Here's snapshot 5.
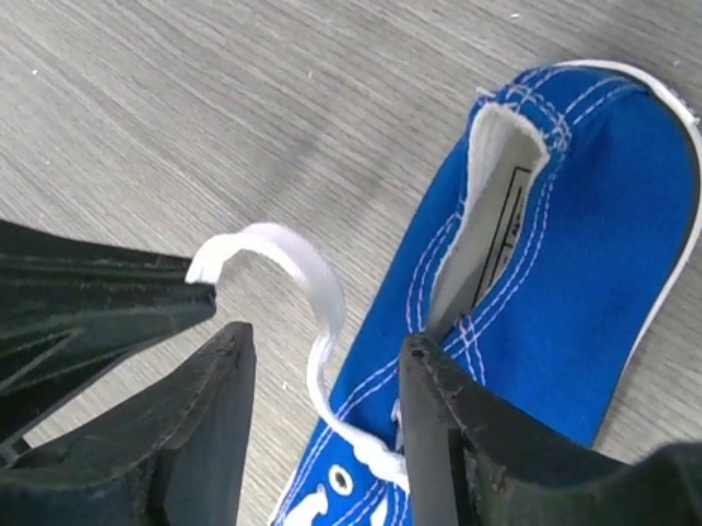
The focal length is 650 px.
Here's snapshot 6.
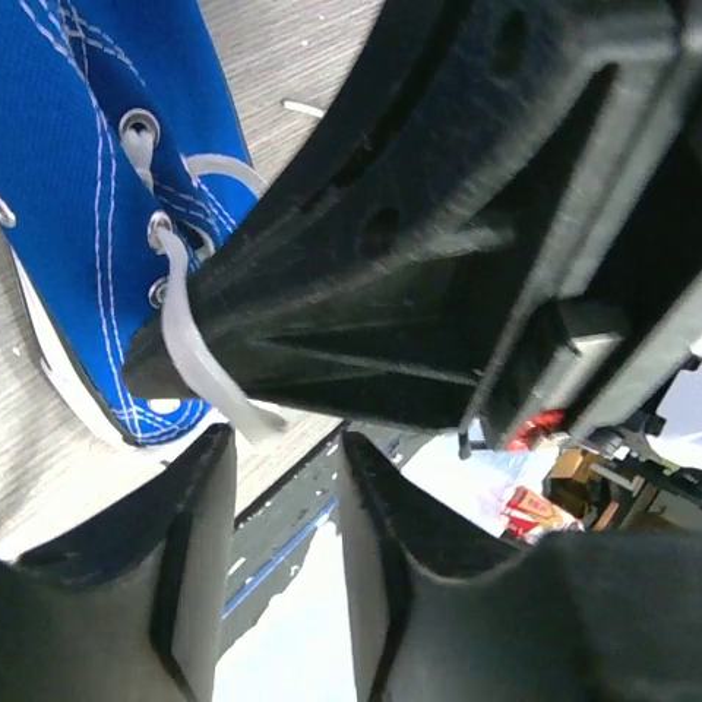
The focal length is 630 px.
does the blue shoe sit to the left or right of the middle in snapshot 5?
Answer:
right
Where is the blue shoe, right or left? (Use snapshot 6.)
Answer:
left
